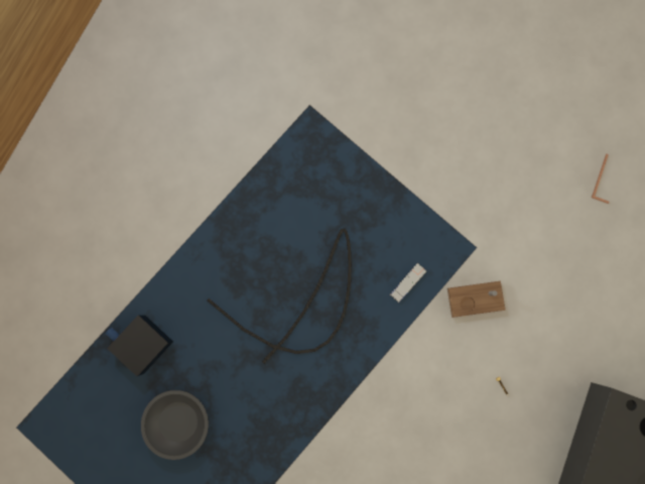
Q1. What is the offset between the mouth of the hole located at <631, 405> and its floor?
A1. 0.9 cm

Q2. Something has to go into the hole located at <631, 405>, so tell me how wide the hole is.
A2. 1.4 cm

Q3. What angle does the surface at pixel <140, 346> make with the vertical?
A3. 90°

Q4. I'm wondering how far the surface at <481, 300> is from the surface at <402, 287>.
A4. 11.2 cm

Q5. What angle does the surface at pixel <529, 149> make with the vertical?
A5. 90°

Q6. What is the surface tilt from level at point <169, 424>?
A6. 0°

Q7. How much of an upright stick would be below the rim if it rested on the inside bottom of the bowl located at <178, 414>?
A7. 2.0 cm

